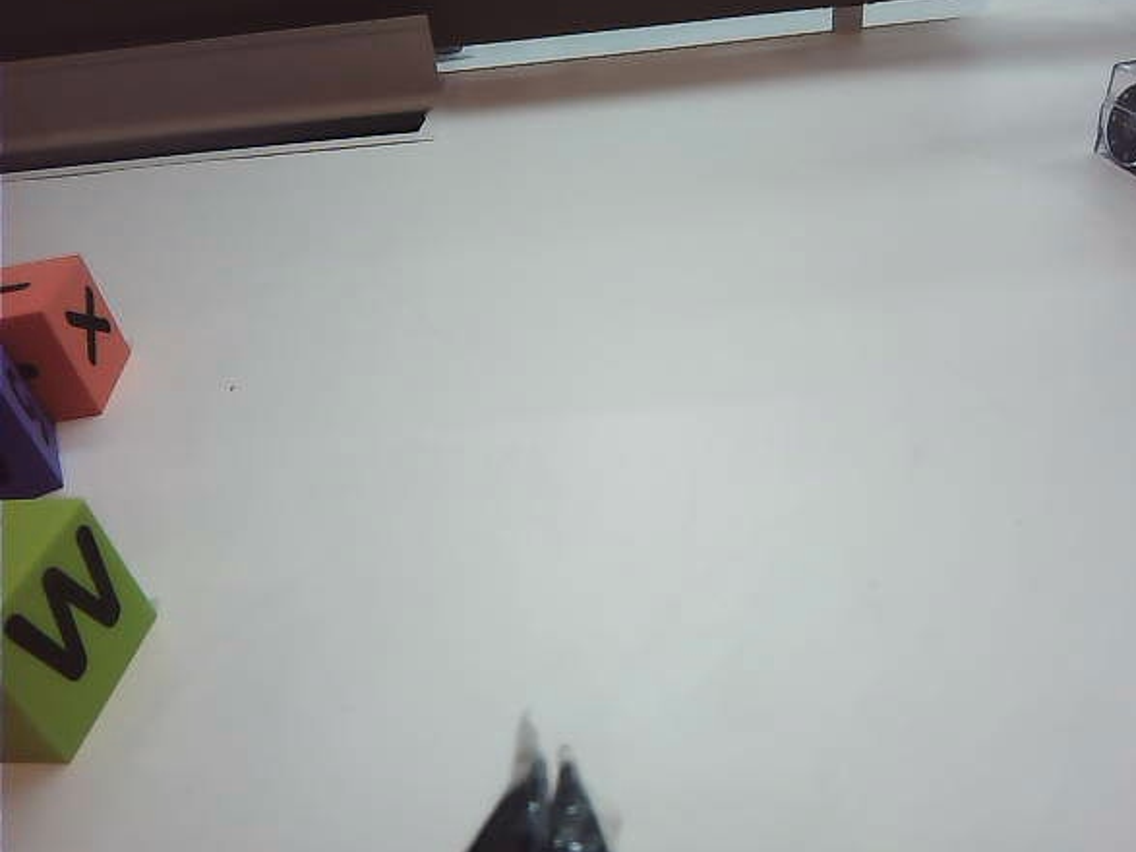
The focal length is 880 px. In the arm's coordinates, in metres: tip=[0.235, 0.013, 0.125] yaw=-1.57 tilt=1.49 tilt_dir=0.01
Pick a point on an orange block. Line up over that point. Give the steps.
Orange block: pixel (62, 335)
Going straight down, the gripper lands: below the image
Gap right in the image ≈ -0.233 m
Gap up in the image ≈ 0.247 m
Image right, in the arm's axes = (cos(yaw), sin(yaw)) = (cos(-1.57), sin(-1.57)) = (0.001, -1.000)
Image up, in the arm's axes = (-sin(yaw), cos(yaw)) = (1.000, 0.001)
Move = gap right × image right + gap up × image up = -0.233 × (0.001, -1.000) + 0.247 × (1.000, 0.001) = (0.247, 0.233) m
New position = tip + move = (0.235, 0.013) + (0.247, 0.233) = (0.482, 0.246) m
Length of the move = √(0.247² + 0.233²) = 0.340 m
Lined up before moving (within 0.02 m)? 0.340 ≥ 0.02, so no
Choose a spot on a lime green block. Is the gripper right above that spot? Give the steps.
Lime green block: pixel (80, 616)
Going straight down, the gripper lands: below the image
Gap right in the image ≈ -0.155 m
Gap up in the image ≈ 0.107 m
Image right, in the arm's axes = (cos(yaw), sin(yaw)) = (cos(-1.57), sin(-1.57)) = (0.001, -1.000)
Image up, in the arm's axes = (-sin(yaw), cos(yaw)) = (1.000, 0.001)
Move = gap right × image right + gap up × image up = -0.155 × (0.001, -1.000) + 0.107 × (1.000, 0.001) = (0.107, 0.155) m
New position = tip + move = (0.235, 0.013) + (0.107, 0.155) = (0.342, 0.168) m
Length of the move = √(0.107² + 0.155²) = 0.188 m
Lined up (within 0.02 m)? 0.188 ≥ 0.02, so no
